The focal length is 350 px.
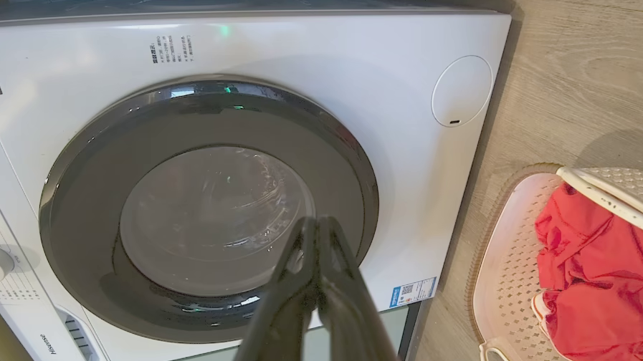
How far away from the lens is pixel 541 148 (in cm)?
53.5

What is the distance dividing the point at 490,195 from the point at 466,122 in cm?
15.4

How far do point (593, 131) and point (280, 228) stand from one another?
0.473 meters

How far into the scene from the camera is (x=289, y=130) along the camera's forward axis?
1.525 ft

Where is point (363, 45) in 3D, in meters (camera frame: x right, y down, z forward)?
(0.056, -0.183, 0.470)

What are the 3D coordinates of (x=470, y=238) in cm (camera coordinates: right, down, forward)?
(29.9, 11.7, 72.2)

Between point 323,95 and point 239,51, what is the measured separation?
126mm

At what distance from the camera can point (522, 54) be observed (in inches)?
21.38

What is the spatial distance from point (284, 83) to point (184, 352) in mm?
549

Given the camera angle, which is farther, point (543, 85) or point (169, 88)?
point (543, 85)

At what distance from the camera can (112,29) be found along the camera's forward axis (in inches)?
15.12

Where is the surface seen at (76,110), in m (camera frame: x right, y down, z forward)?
(-0.294, -0.084, 0.407)

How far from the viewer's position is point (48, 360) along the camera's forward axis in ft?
1.960

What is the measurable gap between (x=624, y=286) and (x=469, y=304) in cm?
18.8

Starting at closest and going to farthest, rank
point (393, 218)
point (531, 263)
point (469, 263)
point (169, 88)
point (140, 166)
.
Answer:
point (169, 88), point (140, 166), point (531, 263), point (393, 218), point (469, 263)

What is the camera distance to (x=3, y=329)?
54.6 centimetres

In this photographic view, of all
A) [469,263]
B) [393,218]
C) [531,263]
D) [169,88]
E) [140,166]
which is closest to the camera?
[169,88]

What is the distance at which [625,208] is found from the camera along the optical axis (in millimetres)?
280

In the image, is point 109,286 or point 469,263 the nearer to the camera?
point 109,286

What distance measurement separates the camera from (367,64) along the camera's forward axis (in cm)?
48.4

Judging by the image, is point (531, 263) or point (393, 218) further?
point (393, 218)

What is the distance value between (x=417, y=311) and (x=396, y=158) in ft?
1.670

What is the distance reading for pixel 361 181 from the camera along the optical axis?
1.762 feet
